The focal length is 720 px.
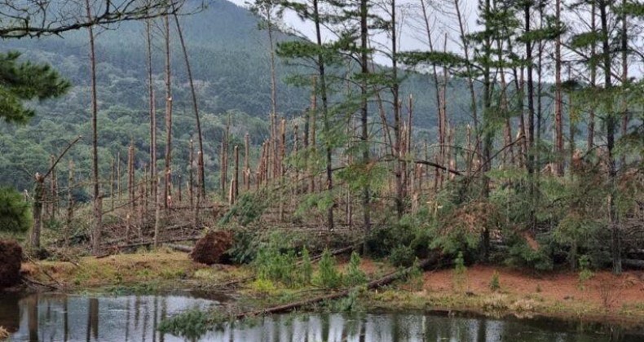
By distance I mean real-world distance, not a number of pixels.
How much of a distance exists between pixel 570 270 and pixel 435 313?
17.9 feet

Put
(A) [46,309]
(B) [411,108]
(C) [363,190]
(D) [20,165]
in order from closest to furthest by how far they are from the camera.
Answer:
(A) [46,309] < (C) [363,190] < (B) [411,108] < (D) [20,165]

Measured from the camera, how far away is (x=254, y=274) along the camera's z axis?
64.1ft

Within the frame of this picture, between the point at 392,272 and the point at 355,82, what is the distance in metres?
6.20

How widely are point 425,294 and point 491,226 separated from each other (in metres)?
2.94

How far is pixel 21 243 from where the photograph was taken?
21.4m

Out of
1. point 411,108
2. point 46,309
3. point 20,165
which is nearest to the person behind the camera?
point 46,309

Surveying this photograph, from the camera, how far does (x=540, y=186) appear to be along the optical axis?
18.5 meters

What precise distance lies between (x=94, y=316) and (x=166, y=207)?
14.0 meters

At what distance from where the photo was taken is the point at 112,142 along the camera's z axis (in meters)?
53.2

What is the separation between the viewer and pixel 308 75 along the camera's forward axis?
22125mm

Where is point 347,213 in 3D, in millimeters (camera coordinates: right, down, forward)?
(919, 1531, 25656)

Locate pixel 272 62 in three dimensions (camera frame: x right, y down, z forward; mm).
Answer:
(-2240, -4942, 32562)

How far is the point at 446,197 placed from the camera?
64.3 feet

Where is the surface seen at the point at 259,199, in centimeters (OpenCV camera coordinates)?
(-191, 89, 2197)

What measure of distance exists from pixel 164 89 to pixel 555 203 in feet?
214

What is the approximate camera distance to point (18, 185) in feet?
148

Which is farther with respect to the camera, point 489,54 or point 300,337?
point 489,54

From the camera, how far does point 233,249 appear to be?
21672 mm

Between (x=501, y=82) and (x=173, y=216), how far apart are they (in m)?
14.1

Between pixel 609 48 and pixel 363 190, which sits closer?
pixel 609 48

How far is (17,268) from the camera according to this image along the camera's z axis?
57.2 feet

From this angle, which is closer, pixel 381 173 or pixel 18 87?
pixel 18 87
